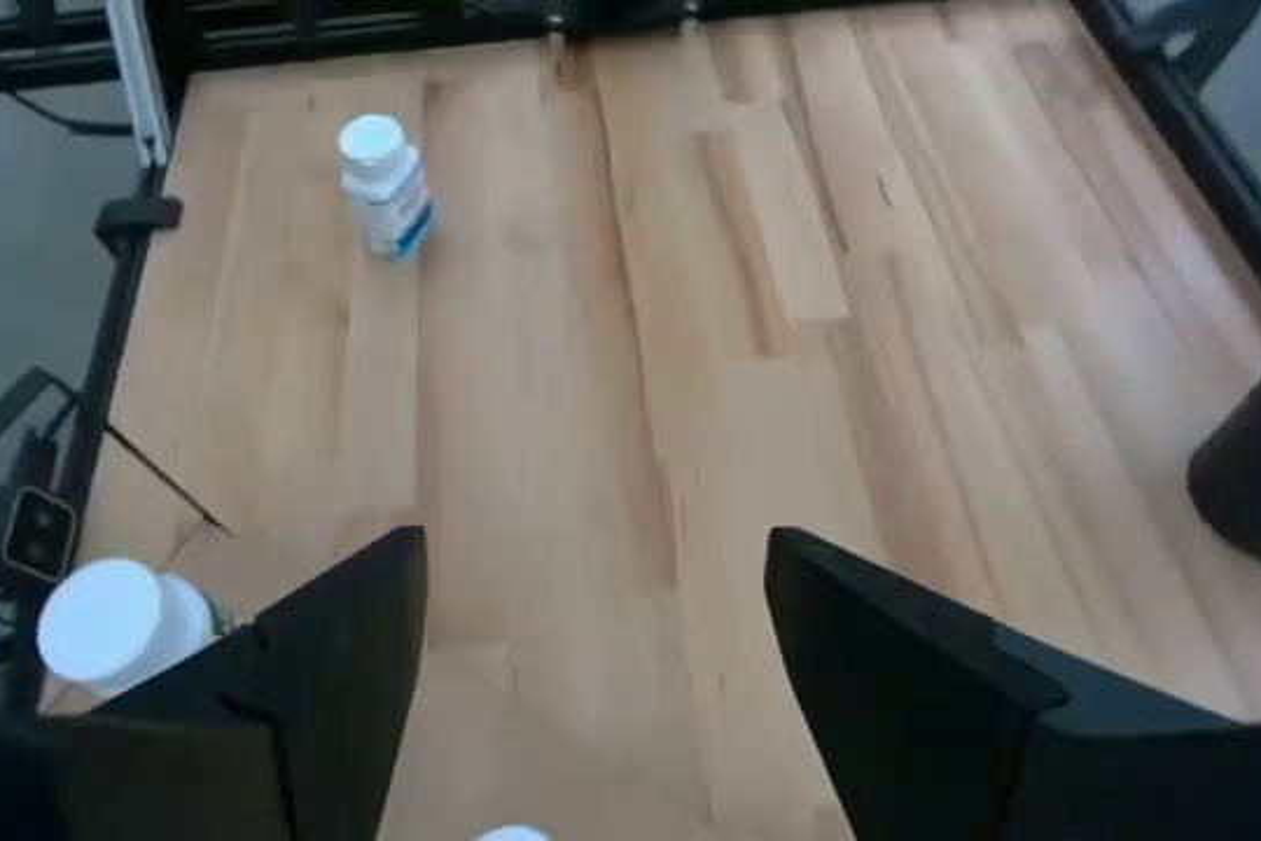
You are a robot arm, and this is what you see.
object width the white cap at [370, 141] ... 0.038m
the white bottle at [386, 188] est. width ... 0.050m
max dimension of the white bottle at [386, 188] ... 0.089m
